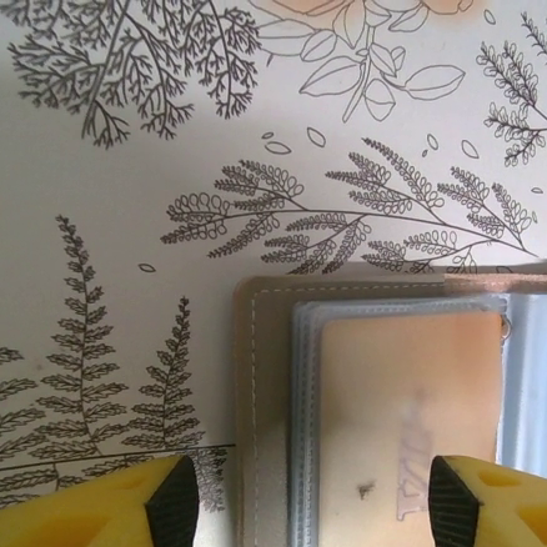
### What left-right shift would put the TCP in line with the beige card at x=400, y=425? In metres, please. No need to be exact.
right: 0.02

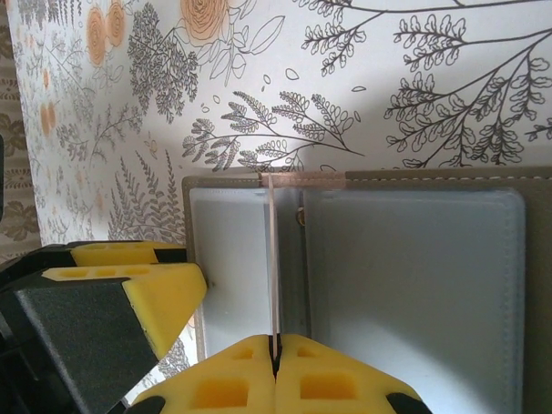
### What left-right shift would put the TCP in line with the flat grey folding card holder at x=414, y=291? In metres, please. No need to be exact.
right: 0.04

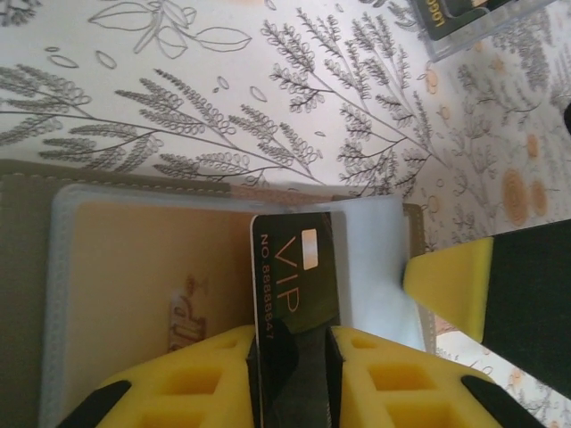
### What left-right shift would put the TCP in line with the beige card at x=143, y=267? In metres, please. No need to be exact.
left: 0.04

